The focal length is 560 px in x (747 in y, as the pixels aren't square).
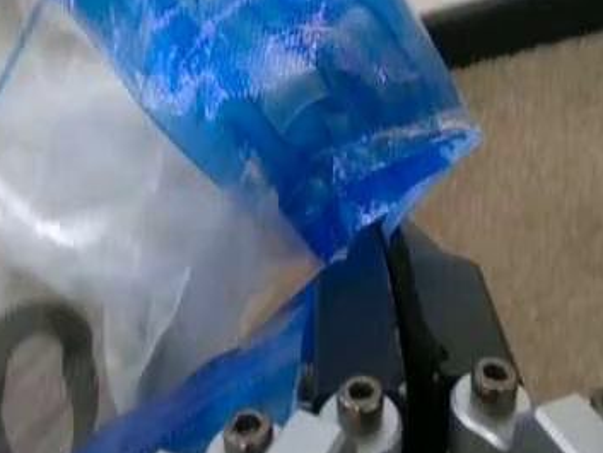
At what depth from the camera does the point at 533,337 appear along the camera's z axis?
36.5 centimetres

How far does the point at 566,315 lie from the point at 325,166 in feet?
1.017

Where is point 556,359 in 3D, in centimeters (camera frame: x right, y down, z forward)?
(16.8, 6.6, 35.3)

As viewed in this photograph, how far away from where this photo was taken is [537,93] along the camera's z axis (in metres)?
0.473

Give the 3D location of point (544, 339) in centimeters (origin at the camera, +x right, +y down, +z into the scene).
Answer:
(16.3, 5.7, 36.2)

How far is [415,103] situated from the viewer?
0.394 ft

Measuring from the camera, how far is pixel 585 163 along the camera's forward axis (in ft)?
1.404

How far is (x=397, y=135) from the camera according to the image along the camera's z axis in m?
0.119

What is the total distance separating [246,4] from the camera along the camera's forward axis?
0.115 meters

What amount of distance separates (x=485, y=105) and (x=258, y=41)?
40.4cm

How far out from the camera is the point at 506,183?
433 mm

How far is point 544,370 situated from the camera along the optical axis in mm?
352

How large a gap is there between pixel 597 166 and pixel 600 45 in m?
0.115

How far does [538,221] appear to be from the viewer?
0.410m

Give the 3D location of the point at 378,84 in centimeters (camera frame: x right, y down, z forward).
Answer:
(1.6, -2.2, 11.7)

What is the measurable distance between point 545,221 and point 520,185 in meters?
0.032
